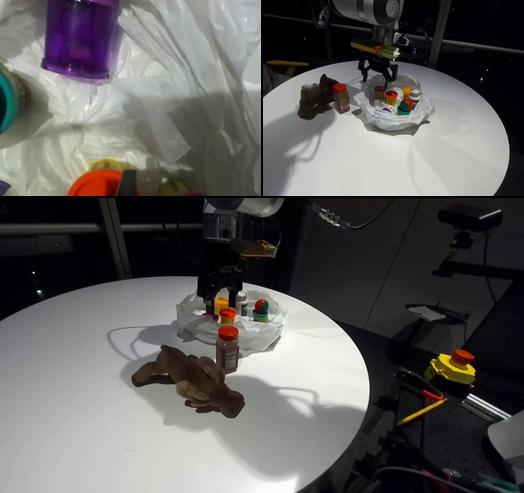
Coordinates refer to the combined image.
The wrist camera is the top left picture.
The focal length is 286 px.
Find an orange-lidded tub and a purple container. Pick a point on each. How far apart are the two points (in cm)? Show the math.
Orange-lidded tub: pixel (90, 192), depth ≈ 19.3 cm
Purple container: pixel (78, 39), depth ≈ 18.2 cm
Difference across the image ≈ 9.9 cm
Depth difference = 19.3 - 18.2 = 1.1 cm
Total distance = √(difference across the image² + depth difference²) = √(9.9² + 1.1²) = 10.0 cm
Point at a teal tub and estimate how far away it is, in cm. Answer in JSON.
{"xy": [9, 98], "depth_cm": 17.0}
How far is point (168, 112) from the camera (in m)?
0.224
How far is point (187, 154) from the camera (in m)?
0.234
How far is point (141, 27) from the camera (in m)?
0.198
